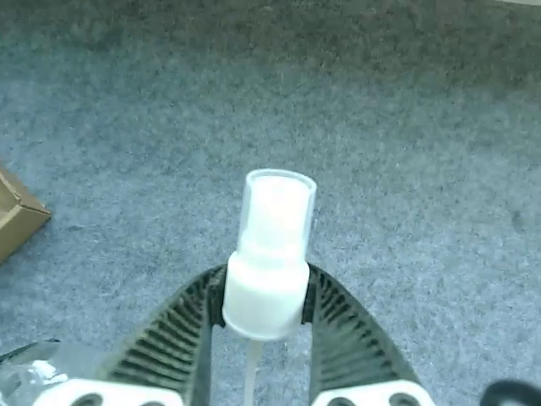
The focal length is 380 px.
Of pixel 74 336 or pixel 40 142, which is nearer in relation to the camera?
pixel 74 336

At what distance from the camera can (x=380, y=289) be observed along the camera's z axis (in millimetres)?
317

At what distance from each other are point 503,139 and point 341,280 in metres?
0.195

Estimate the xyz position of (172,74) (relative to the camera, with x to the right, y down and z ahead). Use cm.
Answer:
(-10.1, -12.2, 36.2)

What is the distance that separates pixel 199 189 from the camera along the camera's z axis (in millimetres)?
338

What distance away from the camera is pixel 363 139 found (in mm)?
346

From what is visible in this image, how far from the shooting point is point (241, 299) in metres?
0.108

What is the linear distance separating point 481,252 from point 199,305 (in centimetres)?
29.2

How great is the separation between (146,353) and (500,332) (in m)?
0.313

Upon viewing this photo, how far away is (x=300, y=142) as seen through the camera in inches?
13.62

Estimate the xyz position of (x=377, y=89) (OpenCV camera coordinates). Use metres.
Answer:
(0.091, -0.107, 0.356)

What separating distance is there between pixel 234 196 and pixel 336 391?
0.881 feet

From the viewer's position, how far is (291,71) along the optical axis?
0.361 m

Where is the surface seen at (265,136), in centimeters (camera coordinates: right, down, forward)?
(-1.4, -6.1, 34.8)

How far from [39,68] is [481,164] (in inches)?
16.57

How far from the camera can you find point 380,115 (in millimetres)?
350

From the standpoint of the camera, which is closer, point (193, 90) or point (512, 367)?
point (512, 367)

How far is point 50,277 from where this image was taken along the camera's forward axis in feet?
1.058

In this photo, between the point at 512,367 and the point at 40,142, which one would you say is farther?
the point at 40,142

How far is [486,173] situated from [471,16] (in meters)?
0.157

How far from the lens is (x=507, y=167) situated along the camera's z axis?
338mm
